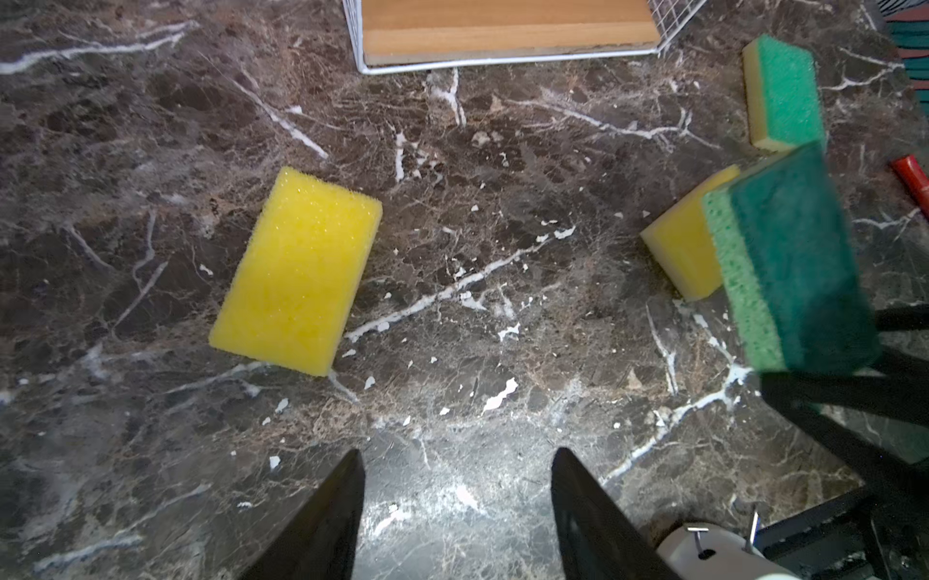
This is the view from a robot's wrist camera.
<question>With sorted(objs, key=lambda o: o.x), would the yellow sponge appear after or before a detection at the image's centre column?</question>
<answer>Before.</answer>
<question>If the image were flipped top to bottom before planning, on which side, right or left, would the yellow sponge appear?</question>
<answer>Left.</answer>
